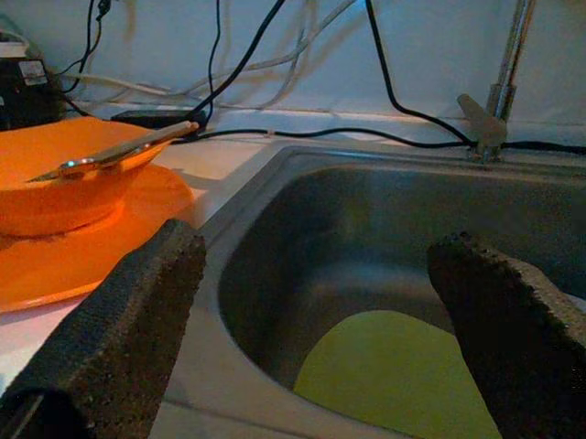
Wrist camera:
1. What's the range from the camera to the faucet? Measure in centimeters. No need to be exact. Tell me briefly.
Maybe 43 centimeters.
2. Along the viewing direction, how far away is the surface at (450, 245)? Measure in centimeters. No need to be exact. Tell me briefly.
10 centimeters from the camera.
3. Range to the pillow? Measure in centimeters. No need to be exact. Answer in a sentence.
There isn't a pillow in this view.
